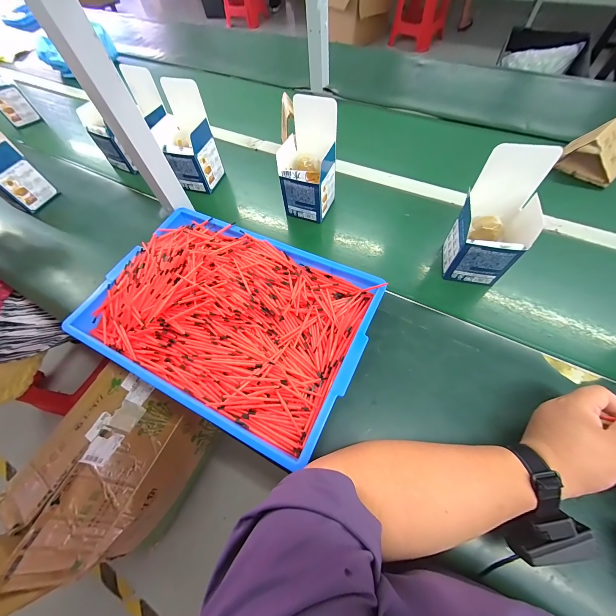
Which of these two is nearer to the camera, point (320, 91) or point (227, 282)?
point (227, 282)

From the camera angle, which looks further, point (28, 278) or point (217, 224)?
point (28, 278)

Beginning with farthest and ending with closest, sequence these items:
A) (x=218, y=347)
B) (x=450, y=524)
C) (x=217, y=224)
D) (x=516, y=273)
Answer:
1. (x=516, y=273)
2. (x=217, y=224)
3. (x=218, y=347)
4. (x=450, y=524)

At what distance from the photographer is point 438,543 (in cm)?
24.5

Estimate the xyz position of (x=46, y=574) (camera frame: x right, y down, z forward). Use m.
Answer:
(-0.547, 0.558, 0.562)

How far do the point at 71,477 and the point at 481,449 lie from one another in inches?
32.00

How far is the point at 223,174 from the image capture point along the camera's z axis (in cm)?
64.5

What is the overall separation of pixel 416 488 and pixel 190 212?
1.839ft

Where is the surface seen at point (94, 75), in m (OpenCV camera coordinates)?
(-0.274, -0.297, 0.344)

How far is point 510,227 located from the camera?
0.420 metres

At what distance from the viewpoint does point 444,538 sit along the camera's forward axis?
0.809 ft

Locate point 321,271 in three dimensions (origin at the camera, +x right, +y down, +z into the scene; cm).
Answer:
(2.2, -6.1, 44.7)

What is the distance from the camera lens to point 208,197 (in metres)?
0.632

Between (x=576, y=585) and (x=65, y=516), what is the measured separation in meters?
0.885

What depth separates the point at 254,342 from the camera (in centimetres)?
39.7

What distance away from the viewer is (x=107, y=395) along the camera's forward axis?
82.4 cm

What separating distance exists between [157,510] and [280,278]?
90.9 centimetres

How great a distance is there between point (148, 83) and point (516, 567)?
0.971 metres

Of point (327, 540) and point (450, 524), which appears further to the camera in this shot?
point (450, 524)

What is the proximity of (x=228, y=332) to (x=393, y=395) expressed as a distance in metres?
0.255

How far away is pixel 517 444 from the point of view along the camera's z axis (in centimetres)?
29.8

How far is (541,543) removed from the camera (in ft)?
0.821

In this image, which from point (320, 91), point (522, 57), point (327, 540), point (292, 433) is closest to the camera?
point (327, 540)
